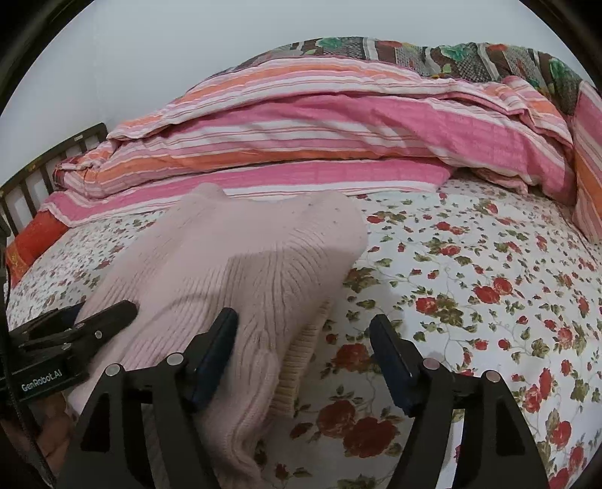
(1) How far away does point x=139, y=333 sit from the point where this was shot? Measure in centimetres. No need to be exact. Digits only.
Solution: 11
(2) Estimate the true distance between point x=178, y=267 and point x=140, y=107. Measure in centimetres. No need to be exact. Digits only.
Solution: 100
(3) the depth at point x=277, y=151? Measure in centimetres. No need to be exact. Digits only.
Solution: 35
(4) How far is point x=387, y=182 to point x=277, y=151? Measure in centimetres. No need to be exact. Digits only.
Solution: 18
